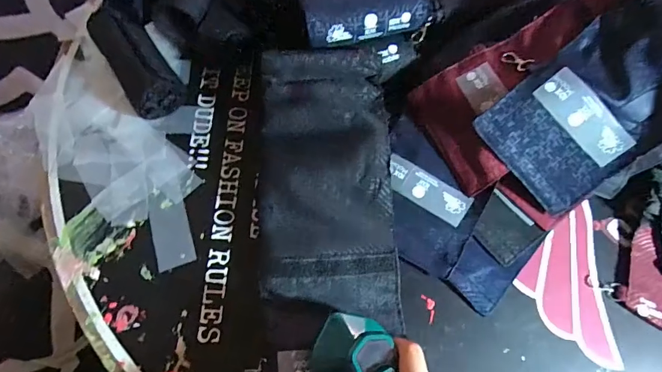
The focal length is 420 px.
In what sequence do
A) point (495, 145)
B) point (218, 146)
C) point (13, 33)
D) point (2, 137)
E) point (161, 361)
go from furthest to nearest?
1. point (13, 33)
2. point (2, 137)
3. point (218, 146)
4. point (495, 145)
5. point (161, 361)

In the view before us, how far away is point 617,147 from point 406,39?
0.829ft

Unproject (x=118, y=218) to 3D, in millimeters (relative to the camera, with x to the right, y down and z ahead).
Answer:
(-232, 36, 456)

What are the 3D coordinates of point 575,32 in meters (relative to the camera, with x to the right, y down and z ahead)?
(0.255, -0.160, 0.435)

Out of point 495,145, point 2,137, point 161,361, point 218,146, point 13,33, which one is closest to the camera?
point 161,361

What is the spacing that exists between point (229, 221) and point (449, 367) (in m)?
0.273

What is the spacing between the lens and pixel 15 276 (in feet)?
2.342

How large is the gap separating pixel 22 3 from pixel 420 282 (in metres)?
0.944

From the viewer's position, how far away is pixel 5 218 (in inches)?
26.52

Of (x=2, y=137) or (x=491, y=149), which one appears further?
(x=2, y=137)

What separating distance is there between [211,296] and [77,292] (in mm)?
134

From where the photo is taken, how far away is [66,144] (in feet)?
1.616

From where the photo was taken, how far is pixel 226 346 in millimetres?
412

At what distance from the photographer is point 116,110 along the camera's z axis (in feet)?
1.657

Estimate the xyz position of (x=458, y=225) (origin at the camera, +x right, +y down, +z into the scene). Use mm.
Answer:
(138, 43, 456)

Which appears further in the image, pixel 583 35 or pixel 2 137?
pixel 2 137

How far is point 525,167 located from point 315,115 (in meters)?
0.234

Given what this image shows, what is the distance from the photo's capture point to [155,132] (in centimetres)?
49.6

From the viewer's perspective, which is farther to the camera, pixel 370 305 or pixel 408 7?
pixel 408 7

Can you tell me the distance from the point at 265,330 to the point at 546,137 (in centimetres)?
35.0

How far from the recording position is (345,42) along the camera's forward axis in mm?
475

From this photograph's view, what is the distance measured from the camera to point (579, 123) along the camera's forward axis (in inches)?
16.74

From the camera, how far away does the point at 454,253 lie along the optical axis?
44.4 cm
